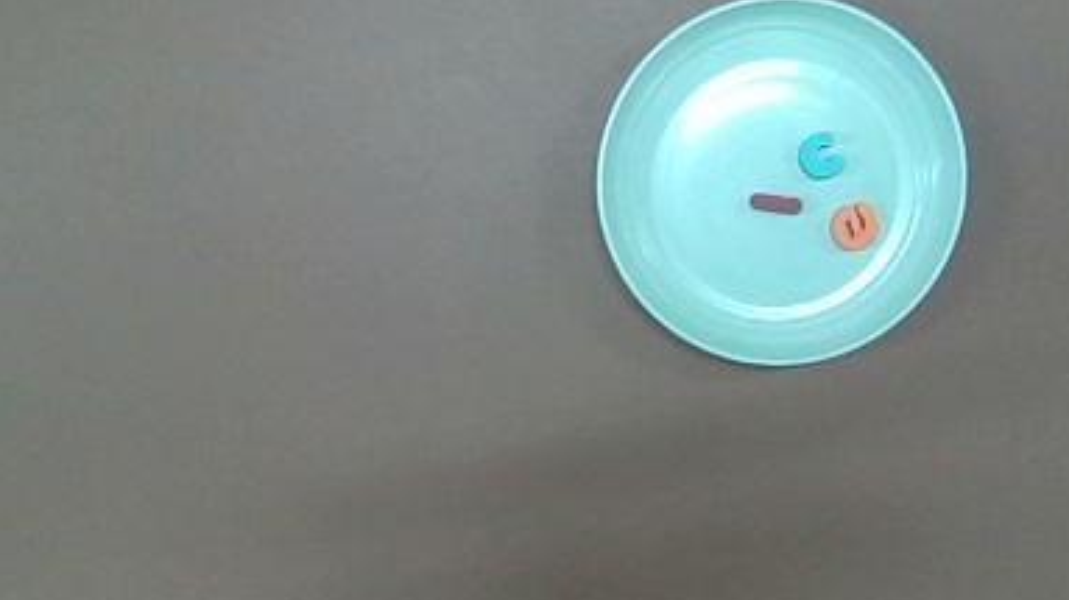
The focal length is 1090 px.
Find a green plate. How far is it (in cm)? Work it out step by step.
Pixel: (782, 99)
Endpoints: (598, 180), (964, 180)
Span in the image = 964 - 598 = 366 px
Real span ≈ 19.5 cm
Distance = focal length · real span / span in the image = 1090 · 19.5 / 366 = 58.1 cm
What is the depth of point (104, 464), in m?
0.63
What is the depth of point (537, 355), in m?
0.61
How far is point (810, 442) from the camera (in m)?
0.62
